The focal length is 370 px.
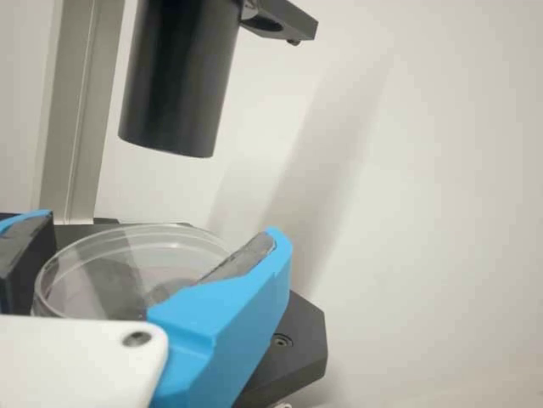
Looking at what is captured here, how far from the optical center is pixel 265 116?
0.40m

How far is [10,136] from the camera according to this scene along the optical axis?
0.80 m

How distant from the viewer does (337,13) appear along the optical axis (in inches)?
13.35

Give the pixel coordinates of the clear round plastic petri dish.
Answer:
(126,264)

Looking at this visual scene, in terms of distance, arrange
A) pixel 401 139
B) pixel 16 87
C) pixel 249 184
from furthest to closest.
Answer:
pixel 16 87 > pixel 249 184 > pixel 401 139

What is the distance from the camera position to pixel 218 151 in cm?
45.0

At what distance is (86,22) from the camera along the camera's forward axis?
0.26m

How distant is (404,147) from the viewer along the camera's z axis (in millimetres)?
319

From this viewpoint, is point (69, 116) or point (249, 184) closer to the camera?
point (69, 116)

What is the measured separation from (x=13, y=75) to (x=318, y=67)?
726 millimetres

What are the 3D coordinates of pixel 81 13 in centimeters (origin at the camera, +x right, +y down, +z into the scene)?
(-12.8, -12.7, 25.1)

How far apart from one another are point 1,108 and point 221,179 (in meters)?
0.63

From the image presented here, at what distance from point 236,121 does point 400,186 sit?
0.21 metres

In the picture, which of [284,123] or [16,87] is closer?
[284,123]

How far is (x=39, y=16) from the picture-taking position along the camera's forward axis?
0.75 metres

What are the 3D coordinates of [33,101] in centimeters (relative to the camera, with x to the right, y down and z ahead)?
(-51.8, -22.1, 81.3)

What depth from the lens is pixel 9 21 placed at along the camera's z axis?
730 mm

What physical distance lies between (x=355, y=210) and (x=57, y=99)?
257mm
